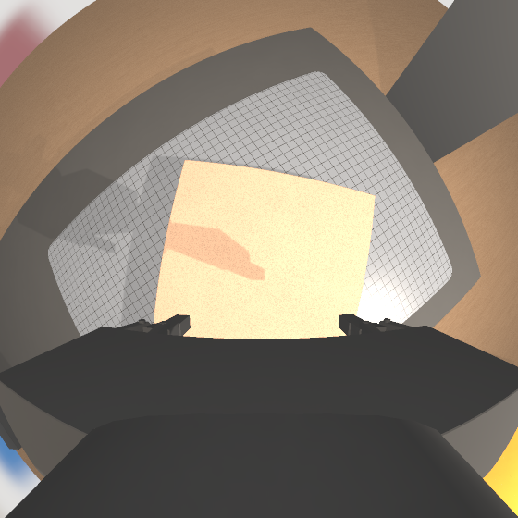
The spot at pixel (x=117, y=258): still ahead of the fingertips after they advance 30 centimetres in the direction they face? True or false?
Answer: False
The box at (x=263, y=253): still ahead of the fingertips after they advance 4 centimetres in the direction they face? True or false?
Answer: True
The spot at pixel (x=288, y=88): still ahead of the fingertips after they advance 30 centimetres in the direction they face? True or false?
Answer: False
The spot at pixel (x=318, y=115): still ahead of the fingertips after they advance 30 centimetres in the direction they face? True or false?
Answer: False
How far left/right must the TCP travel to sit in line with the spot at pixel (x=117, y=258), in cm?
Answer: Left: 22.3 centimetres
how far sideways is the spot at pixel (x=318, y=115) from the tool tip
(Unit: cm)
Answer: Right: 8.5 centimetres
